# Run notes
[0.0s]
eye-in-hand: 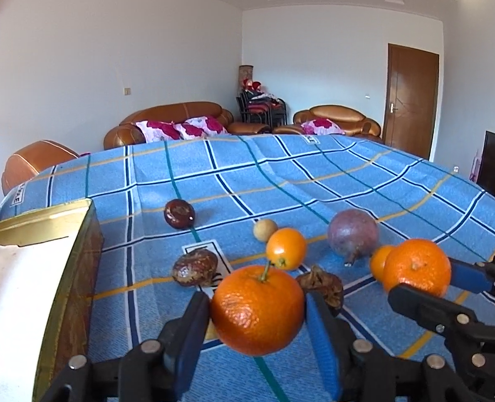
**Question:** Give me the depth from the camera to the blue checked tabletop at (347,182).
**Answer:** 43.4 centimetres.

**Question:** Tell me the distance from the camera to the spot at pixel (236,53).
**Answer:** 408.9 centimetres.

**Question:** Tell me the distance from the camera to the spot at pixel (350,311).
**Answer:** 17.2 centimetres.

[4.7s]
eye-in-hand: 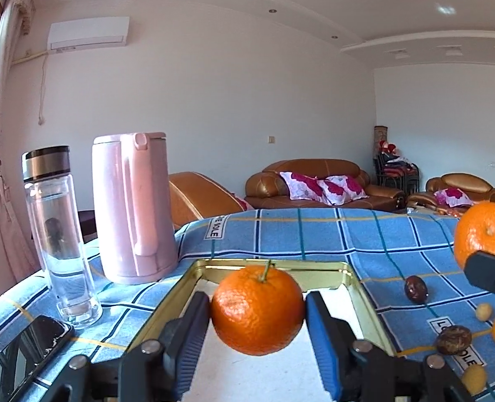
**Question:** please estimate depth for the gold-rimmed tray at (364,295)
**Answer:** 21.5 centimetres.

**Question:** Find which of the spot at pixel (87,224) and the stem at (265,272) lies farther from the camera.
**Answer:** The spot at pixel (87,224).

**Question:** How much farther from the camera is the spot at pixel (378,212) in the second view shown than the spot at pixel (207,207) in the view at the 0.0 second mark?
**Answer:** 11.3 centimetres.

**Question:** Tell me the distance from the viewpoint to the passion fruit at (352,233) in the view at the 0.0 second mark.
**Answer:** 21.6 centimetres.

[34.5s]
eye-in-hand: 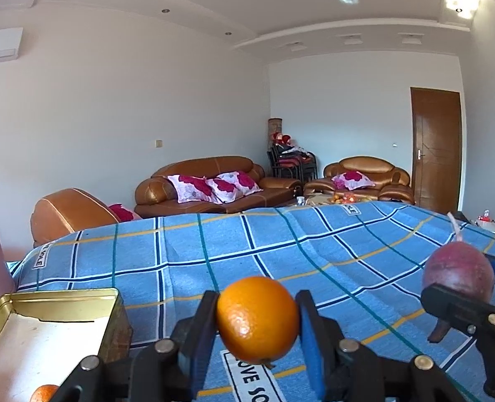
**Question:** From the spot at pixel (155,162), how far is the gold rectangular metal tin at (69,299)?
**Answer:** 278.6 centimetres.

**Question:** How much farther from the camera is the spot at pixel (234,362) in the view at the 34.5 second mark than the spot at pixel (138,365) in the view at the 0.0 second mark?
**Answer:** 13.5 centimetres.

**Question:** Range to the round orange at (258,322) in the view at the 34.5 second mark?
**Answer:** 8.8 centimetres.

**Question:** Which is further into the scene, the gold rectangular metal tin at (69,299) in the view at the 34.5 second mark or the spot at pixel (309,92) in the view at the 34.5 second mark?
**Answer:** The spot at pixel (309,92) in the view at the 34.5 second mark.

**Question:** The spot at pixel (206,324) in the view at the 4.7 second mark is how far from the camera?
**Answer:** 10.2 centimetres.

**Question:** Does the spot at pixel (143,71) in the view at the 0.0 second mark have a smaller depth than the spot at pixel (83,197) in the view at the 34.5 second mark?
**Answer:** No.

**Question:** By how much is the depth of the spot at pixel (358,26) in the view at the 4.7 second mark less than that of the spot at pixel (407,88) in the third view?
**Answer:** 51.9 centimetres.

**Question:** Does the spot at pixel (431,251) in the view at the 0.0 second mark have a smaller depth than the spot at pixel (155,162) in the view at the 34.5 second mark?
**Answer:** Yes.

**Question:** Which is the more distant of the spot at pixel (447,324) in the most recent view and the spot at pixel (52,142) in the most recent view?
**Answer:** The spot at pixel (52,142) in the most recent view.

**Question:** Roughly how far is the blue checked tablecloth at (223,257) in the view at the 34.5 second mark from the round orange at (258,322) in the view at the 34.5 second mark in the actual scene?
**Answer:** 31.1 centimetres.

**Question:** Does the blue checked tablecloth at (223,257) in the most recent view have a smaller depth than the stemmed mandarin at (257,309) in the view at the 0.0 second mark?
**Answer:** No.

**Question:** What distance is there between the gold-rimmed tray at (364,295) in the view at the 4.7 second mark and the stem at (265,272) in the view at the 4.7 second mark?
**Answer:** 15.4 centimetres.

